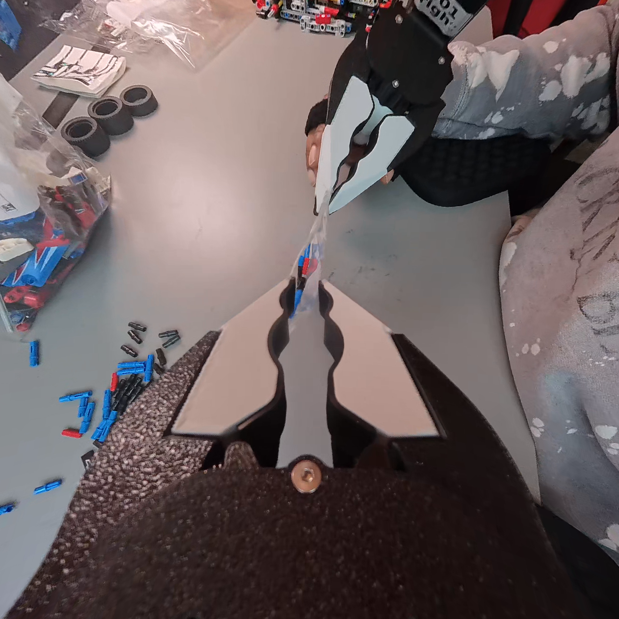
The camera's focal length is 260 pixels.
The 3D distance between pixel 476,536 and pixel 56,233 comes to thirty-two centimetres.
Pixel 318,257 lies at roughly seventeen centimetres from the camera.
The depth of pixel 273,440 is eight centimetres.
The distance between the camera and pixel 172,367 comes out to eight centimetres.
The distance between the lens and pixel 415,544 is four centimetres.
